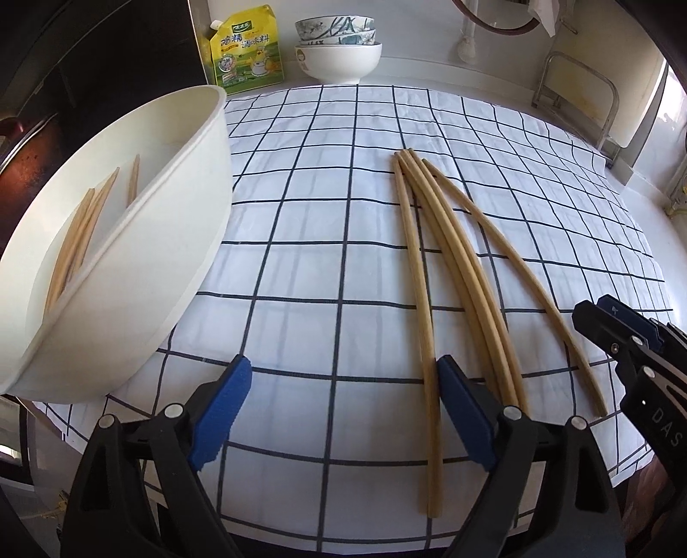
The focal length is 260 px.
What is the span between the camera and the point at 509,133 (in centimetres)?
25.0

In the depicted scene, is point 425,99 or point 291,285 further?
point 425,99

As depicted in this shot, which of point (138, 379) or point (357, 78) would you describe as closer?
point (138, 379)

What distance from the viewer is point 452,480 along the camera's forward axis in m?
0.087

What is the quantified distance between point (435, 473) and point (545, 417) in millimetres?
69

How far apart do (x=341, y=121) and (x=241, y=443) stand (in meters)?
0.294

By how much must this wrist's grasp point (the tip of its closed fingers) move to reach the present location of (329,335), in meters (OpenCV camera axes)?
(-0.006, -0.012, -0.004)

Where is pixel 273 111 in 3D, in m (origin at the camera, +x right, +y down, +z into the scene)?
(-0.087, -0.220, 0.266)

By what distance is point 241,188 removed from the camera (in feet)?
0.622

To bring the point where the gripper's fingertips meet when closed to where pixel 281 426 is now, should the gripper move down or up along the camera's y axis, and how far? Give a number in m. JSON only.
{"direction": "down", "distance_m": 0.027}

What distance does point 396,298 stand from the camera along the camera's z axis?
136 mm

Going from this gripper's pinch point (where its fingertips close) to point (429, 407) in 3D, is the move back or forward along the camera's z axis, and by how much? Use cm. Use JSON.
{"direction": "back", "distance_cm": 2.5}

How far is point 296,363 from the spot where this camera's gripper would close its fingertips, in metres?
0.025

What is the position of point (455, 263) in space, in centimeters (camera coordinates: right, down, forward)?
(6.4, -1.4, 14.0)

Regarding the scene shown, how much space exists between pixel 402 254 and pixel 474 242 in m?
0.053

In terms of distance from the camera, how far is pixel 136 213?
67 mm

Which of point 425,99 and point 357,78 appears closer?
point 425,99

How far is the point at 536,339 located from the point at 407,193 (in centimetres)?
13.2

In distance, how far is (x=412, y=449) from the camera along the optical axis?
97 millimetres

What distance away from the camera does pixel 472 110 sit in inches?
10.16

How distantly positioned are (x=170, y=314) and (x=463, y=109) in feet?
1.244

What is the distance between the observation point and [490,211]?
0.562ft

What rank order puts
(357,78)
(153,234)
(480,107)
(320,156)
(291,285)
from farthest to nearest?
1. (357,78)
2. (480,107)
3. (320,156)
4. (291,285)
5. (153,234)

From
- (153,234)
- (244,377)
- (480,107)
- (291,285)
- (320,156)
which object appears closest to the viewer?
(153,234)

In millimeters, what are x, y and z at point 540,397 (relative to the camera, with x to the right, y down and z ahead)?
(107, 59, 103)

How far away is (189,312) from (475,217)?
198 millimetres

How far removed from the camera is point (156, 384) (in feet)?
0.364
